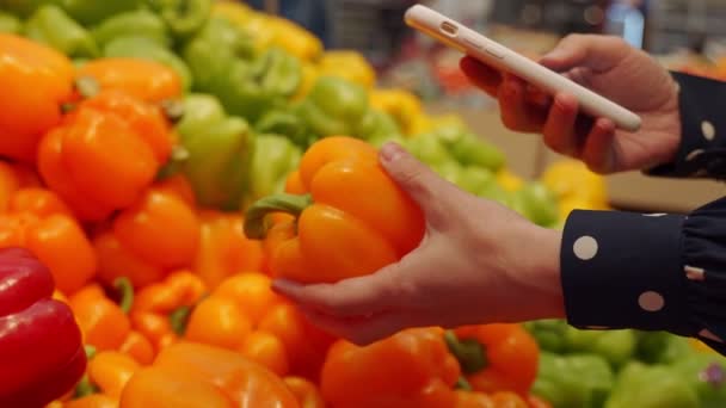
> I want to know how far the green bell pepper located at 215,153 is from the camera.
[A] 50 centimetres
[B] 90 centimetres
B
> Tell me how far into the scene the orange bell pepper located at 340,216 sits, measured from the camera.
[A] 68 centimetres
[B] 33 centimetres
A
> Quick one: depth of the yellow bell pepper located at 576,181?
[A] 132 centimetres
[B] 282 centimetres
A
